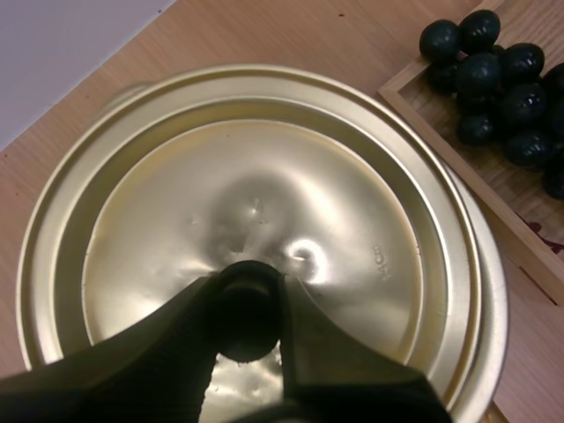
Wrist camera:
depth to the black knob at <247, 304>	108 millimetres
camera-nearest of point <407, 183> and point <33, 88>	Point <407, 183>
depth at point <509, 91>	170 millimetres
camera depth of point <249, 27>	233 millimetres
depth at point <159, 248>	151 millimetres
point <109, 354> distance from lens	68 millimetres
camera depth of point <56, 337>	140 millimetres
